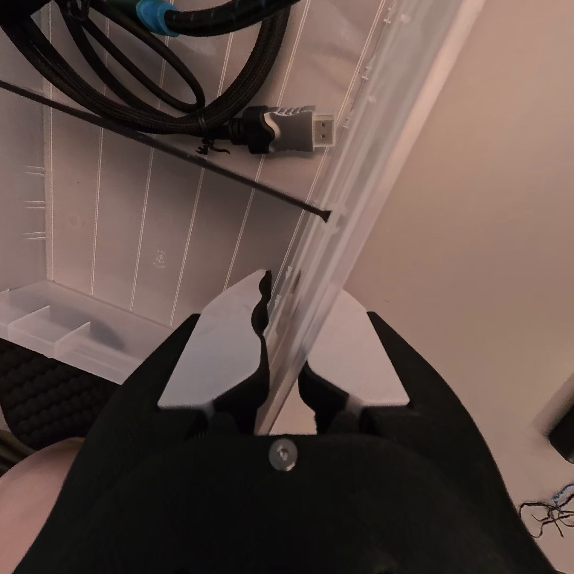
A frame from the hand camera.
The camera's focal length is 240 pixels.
**Question:** quick q: the surface at x=460, y=389 under 0.4 m from the cam? Yes or no?
**Answer:** Yes.

**Question:** quick q: the surface at x=65, y=167 under 0.1 m from the cam? Yes or no?
**Answer:** No.

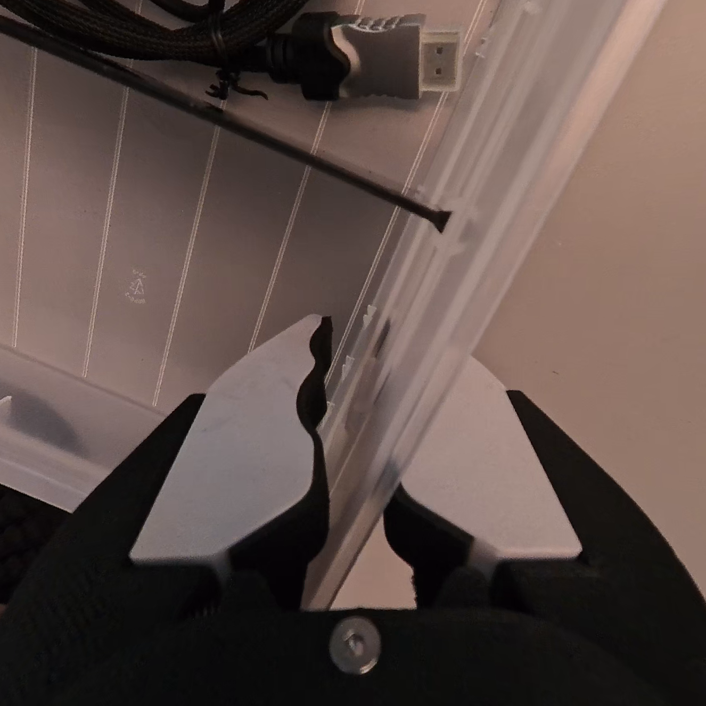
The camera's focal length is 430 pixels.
**Question:** quick q: the surface at x=98, y=2 under 0.082 m from the cam? Yes or no?
**Answer:** No.

**Question:** quick q: the surface at x=28, y=255 under 0.34 m from the cam? Yes or no?
**Answer:** Yes.

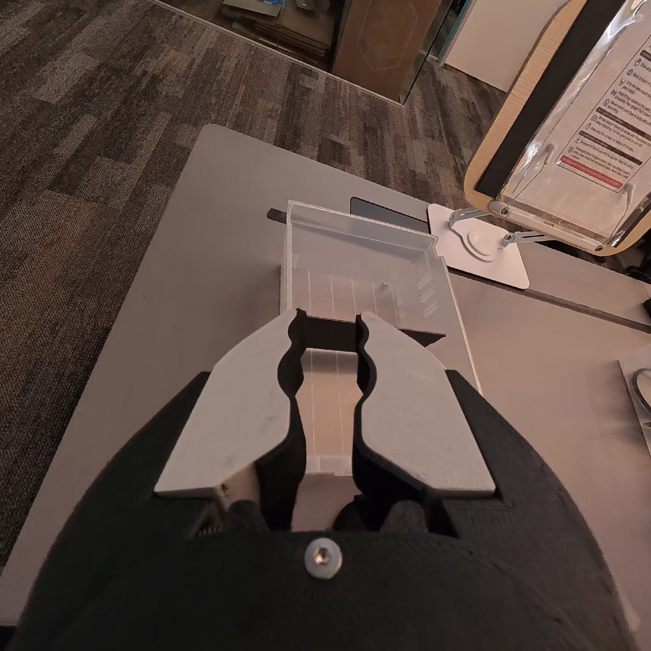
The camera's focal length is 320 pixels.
**Question:** quick q: the surface at x=215, y=163 under 0.31 m from the cam? Yes or no?
**Answer:** No.

**Question:** quick q: the surface at x=112, y=213 under 3 m from the cam? Yes or no?
**Answer:** Yes.

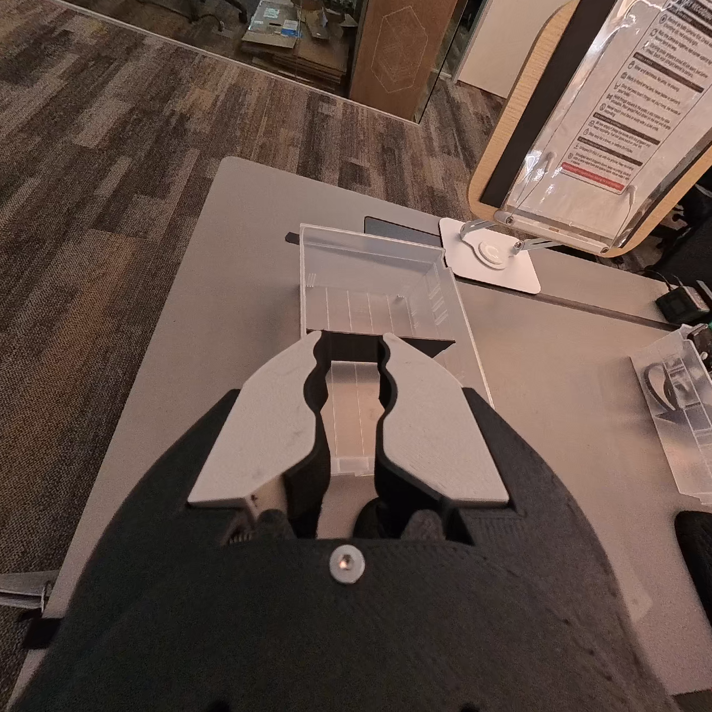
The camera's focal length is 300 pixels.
**Question:** quick q: the surface at x=62, y=574 under 0.2 m from the cam? Yes or no?
**Answer:** No.

**Question:** quick q: the surface at x=103, y=318 under 0.4 m from the cam? Yes or no?
**Answer:** No.

